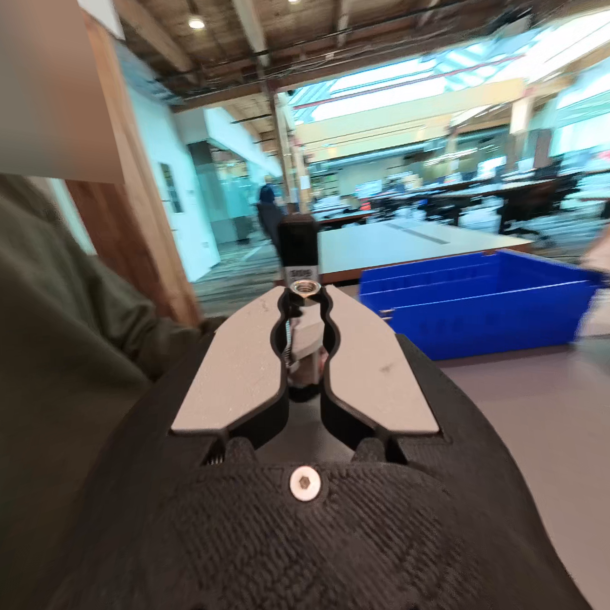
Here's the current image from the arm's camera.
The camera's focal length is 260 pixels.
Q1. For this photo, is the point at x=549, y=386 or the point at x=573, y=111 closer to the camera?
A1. The point at x=549, y=386.

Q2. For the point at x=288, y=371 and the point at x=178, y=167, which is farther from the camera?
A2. The point at x=178, y=167.

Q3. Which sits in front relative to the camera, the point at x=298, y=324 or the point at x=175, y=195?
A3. The point at x=298, y=324.

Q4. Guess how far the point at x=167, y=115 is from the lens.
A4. ~4.3 m.

